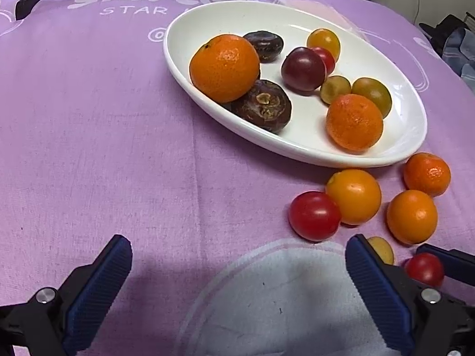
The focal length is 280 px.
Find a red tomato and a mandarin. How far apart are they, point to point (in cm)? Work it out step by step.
Red tomato: pixel (313, 215), depth ≈ 14.4 cm
Mandarin: pixel (225, 66), depth ≈ 15.6 cm
Offset across the image ≈ 9.7 cm
Depth offset = 15.6 - 14.4 = 1.2 cm
Straight-line distance = √(offset across the image² + depth offset²) = √(9.7² + 1.2²) = 9.8 cm
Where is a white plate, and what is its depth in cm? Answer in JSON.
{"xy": [285, 24], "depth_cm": 31.0}
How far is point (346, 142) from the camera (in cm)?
18.5
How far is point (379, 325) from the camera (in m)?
0.074
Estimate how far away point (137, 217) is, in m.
0.146
